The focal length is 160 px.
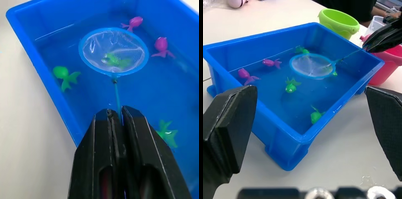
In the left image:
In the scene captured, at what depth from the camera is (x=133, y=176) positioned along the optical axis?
6.1 centimetres

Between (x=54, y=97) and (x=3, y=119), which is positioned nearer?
(x=54, y=97)

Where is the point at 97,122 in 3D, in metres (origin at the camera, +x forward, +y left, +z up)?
(0.072, 0.001, -0.010)

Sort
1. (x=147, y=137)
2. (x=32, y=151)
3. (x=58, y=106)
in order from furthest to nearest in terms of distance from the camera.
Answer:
(x=32, y=151), (x=58, y=106), (x=147, y=137)

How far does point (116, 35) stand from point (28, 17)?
136 millimetres

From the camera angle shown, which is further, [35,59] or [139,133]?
[35,59]

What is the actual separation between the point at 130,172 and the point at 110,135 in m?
0.016

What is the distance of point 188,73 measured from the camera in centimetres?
22.5

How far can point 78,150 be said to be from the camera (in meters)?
0.064

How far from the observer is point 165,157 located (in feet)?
0.191

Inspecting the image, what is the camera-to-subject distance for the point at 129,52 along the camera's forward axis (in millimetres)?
180

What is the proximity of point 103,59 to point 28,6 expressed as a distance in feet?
0.461

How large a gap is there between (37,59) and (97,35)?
7.1 cm

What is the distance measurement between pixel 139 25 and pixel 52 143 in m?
0.228

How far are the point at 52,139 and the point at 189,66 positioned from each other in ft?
0.707

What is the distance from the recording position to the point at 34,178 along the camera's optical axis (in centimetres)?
20.0

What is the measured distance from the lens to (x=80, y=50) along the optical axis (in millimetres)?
176

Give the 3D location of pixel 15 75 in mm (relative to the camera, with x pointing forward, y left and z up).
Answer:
(268, 135, 39)

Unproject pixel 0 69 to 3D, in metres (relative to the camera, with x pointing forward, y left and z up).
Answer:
(0.276, 0.164, 0.049)

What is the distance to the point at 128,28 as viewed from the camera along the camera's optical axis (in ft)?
0.876

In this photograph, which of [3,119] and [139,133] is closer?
[139,133]

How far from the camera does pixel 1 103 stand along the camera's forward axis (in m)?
0.250

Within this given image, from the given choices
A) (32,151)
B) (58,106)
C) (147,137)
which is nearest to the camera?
(147,137)
